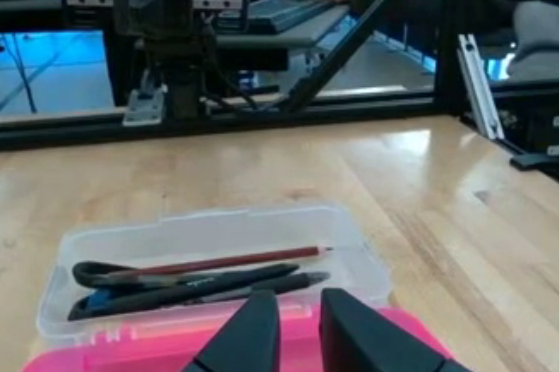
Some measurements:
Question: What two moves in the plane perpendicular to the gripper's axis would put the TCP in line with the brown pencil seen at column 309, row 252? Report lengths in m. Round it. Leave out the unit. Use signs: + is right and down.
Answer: 0.04, 0.12

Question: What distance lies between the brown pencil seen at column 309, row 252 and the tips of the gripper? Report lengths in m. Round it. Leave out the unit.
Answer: 0.32

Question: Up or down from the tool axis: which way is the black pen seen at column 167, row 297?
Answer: down

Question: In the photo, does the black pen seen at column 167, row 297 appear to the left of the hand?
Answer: Yes

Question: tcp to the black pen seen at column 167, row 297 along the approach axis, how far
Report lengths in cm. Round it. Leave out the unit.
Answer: 24

